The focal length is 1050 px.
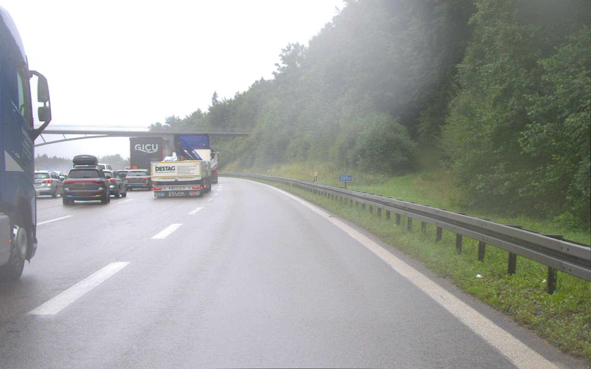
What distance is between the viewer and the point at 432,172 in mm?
71434

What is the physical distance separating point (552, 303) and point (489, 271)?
9.06 ft

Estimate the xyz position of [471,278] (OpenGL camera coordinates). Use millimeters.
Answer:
(2310, -1267, -13701)

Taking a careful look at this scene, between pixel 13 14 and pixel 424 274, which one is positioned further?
pixel 424 274

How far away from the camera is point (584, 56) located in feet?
91.4

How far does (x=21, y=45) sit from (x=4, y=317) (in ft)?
14.7

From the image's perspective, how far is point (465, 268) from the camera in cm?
1492

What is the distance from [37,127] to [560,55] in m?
21.1

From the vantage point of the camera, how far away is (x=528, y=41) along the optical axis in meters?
31.4

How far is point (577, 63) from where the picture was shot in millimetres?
27871

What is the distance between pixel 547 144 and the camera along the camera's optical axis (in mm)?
28201

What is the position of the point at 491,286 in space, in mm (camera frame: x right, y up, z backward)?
(2427, -1282, -12919)

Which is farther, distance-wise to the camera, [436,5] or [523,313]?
[436,5]

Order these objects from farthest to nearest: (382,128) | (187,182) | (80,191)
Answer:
(382,128) → (187,182) → (80,191)

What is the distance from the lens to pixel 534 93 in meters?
32.7

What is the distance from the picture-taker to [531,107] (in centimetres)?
3176

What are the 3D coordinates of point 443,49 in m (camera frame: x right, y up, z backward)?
(10.59, 9.27, -74.68)

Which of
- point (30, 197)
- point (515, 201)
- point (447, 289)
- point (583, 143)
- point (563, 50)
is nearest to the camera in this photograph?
point (447, 289)

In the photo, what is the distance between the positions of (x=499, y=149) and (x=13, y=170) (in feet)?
74.6

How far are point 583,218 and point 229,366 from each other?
20031 millimetres

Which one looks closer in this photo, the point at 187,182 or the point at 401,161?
the point at 187,182

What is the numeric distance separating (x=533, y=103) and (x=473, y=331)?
894 inches

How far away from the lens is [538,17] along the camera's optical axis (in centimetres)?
3238
